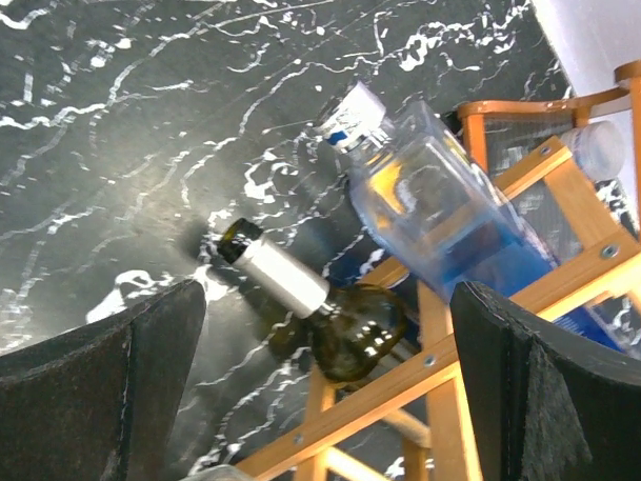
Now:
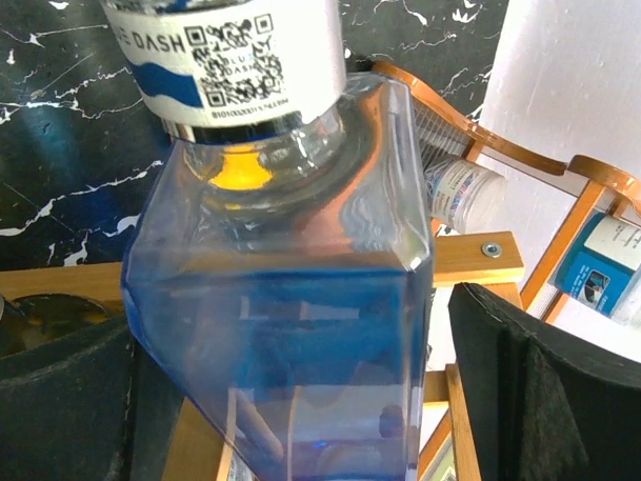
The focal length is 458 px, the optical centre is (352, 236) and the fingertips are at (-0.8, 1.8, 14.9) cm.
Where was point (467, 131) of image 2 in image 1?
[549, 109]
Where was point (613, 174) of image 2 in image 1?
out of view
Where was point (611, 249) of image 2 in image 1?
out of view
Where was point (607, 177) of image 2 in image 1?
out of view
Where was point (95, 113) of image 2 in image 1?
[326, 213]
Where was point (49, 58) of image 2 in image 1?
[299, 198]
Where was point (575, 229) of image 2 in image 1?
out of view
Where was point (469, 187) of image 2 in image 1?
[581, 144]
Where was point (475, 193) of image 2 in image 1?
[587, 145]
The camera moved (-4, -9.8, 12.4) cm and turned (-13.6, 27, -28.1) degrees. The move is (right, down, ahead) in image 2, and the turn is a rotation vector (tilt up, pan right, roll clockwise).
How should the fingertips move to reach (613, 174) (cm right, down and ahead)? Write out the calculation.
In image 1: out of view, so can't triangulate
Estimated depth ≈ 24.8 cm
Right of the camera ≈ 14.3 cm
Down from the camera ≈ -3.4 cm
Offset = (right, down, depth) − fingertips = (14.3, -3.4, 24.8) − (-0.8, 1.8, 14.9) = (15.1, -5.2, 9.9) cm
Between the fingers? no
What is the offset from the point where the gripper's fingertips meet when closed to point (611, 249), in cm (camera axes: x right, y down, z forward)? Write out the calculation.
In image 1: out of view, so can't triangulate
Estimated depth ≈ 29.9 cm
Right of the camera = (x − centre x) × depth ÷ focal length = (611 − 352) × 29.9 ÷ 458 = 16.9 cm
Down from the camera = (y − centre y) × depth ÷ focal length = (249 − 236) × 29.9 ÷ 458 = 0.8 cm
Offset = (right, down, depth) − fingertips = (16.9, 0.8, 29.9) − (-0.8, 1.8, 14.9) = (17.7, -1.0, 15.0) cm
Between the fingers? no
